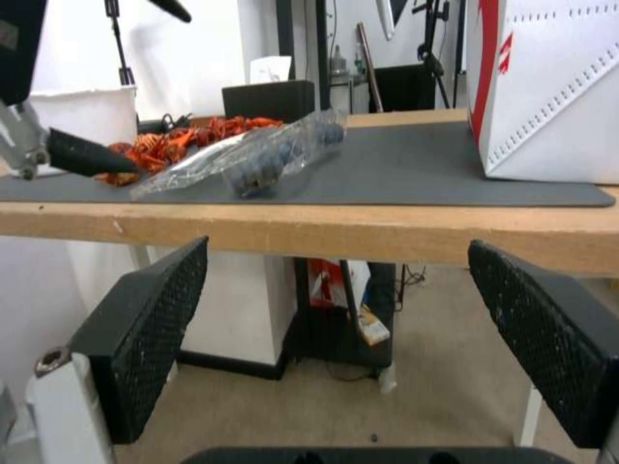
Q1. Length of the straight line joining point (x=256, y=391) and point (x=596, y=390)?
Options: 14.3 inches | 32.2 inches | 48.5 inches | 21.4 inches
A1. 48.5 inches

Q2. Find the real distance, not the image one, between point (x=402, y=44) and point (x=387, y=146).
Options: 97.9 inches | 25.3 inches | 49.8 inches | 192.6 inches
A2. 97.9 inches

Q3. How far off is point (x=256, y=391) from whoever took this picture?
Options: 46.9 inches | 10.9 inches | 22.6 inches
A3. 46.9 inches

